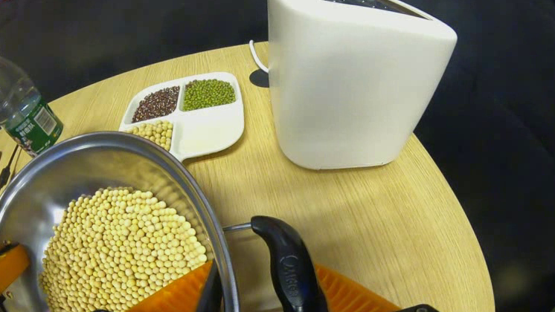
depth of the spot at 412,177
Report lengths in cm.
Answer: 21.8 centimeters
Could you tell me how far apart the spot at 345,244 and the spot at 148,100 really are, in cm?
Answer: 30.9 centimeters
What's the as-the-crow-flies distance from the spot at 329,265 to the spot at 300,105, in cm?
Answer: 13.8 centimeters
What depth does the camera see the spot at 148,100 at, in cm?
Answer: 28.6 centimeters
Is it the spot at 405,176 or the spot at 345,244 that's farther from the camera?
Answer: The spot at 405,176
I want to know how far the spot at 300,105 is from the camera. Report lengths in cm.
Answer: 16.2 centimeters
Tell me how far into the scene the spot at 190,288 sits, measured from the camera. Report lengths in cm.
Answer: 9.8 centimeters
